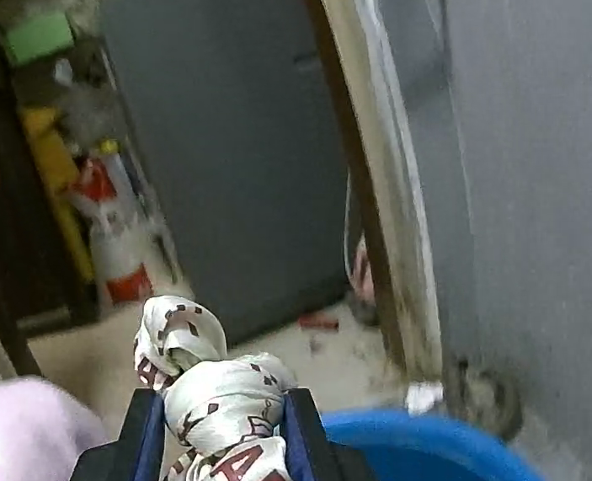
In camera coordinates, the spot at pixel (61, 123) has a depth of 1550 mm.
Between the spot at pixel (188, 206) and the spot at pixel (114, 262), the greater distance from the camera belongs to the spot at pixel (114, 262).
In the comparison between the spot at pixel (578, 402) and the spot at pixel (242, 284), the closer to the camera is the spot at pixel (578, 402).
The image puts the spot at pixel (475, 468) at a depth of 271 mm.
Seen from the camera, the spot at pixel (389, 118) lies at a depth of 768 mm.
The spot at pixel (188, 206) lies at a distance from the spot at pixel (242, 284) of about 227 mm.
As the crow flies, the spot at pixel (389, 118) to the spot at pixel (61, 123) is 1214 mm.
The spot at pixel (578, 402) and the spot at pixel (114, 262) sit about 1383 mm from each other.
